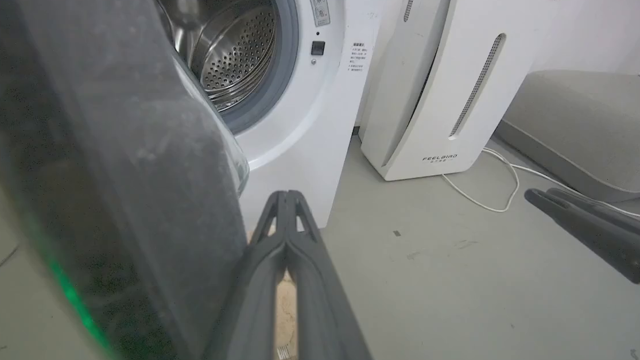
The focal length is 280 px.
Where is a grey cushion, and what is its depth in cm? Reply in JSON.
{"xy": [582, 122], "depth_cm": 102.6}
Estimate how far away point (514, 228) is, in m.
0.876
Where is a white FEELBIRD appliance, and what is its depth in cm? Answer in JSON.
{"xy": [472, 26], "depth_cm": 66.0}
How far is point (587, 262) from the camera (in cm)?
79.3
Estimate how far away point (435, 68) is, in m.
0.722
